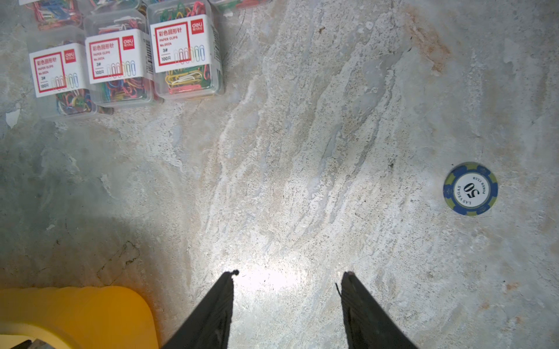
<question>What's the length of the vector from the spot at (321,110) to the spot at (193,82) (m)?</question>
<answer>It comes to 0.107m.</answer>
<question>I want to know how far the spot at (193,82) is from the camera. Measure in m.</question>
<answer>Estimated at 0.157m.</answer>
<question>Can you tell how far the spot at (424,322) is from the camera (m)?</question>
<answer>0.175m or so.</answer>
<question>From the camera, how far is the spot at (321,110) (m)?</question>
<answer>Estimated at 0.171m.</answer>
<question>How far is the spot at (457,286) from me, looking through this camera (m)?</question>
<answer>Maybe 0.171m.</answer>
